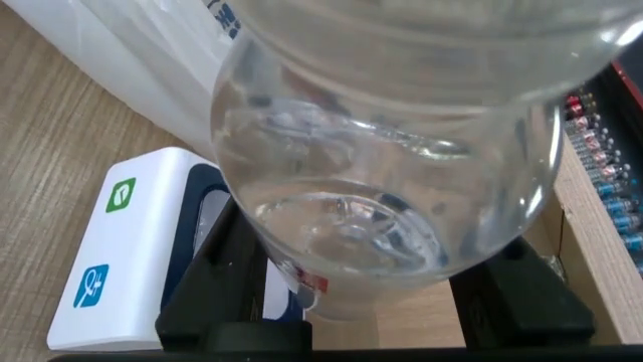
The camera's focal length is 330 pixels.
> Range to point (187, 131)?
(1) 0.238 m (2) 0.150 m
(1)
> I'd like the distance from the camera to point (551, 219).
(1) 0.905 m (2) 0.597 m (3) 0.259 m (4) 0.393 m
(3)
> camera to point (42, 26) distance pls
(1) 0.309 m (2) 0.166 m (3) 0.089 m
(2)
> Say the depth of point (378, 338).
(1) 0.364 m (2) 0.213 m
(1)
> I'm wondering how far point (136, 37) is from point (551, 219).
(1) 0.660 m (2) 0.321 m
(2)
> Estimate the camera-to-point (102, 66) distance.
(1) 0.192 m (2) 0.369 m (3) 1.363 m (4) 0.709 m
(1)
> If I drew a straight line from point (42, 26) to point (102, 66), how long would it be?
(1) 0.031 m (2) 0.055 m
(1)
